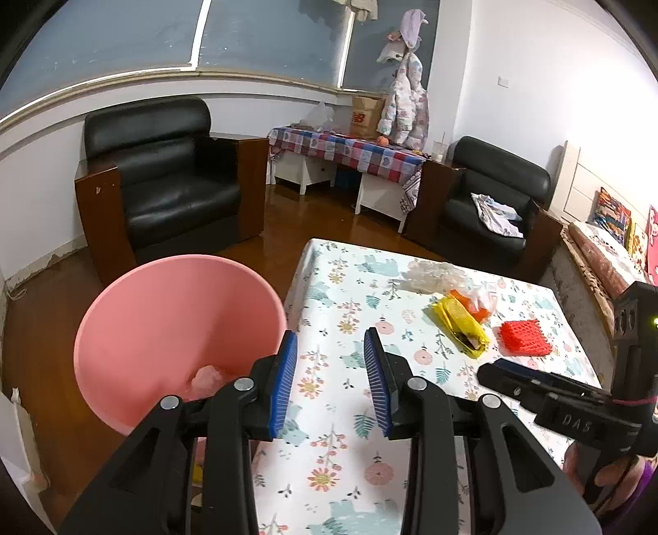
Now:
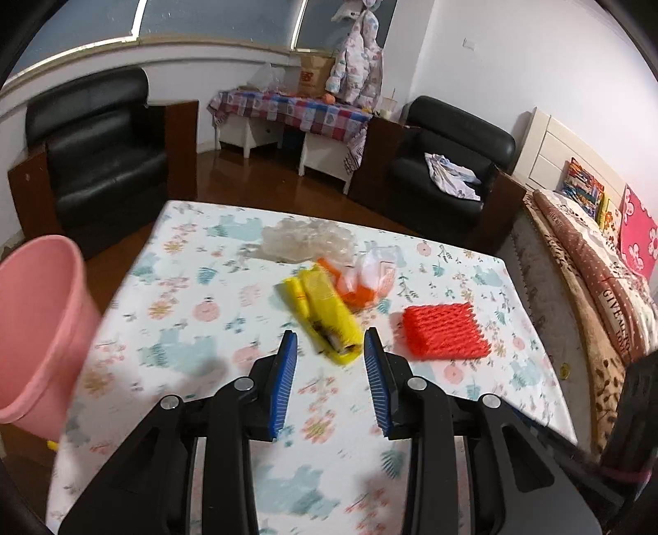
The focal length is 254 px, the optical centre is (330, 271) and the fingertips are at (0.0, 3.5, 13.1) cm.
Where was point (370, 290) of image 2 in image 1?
[486, 311]
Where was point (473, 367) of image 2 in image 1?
[543, 361]
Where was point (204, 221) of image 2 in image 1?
[351, 259]
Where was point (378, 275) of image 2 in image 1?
[489, 301]
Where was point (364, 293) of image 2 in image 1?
[483, 312]
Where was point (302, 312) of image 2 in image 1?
[447, 326]
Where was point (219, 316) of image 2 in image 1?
[394, 330]
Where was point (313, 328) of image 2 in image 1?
[455, 336]
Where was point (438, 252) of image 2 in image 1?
[510, 285]
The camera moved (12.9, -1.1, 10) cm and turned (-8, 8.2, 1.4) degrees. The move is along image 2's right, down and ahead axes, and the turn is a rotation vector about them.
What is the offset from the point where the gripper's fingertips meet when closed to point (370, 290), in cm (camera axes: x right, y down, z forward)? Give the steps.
Match in image 1: (486, 311)
Lens distortion: too large to triangulate
Estimated depth: about 22.0 cm
Right of the camera = (x - centre x) * depth / focal length = (370 - 330) * 22.0 / 254 = 3.5 cm
Down from the camera = (y - centre y) * depth / focal length = (290 - 271) * 22.0 / 254 = 1.6 cm
From the fingertips = (right, down, depth) - fingertips = (3.5, 1.6, 22.0) - (0.0, 3.5, 13.1) = (3.5, -1.9, 8.9) cm
Would closing now pinch that exact spot? no
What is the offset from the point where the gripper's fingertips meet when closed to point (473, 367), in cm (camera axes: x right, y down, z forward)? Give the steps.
Match in image 1: (543, 361)
Lens distortion: too large to triangulate
Estimated depth: about 21.4 cm
Right of the camera: about 14.6 cm
Down from the camera: about 9.7 cm
From the fingertips = (right, down, depth) - fingertips = (14.6, 9.7, 21.4) - (0.0, 3.5, 13.1) = (14.6, 6.2, 8.3) cm
Would closing now pinch that exact spot? no
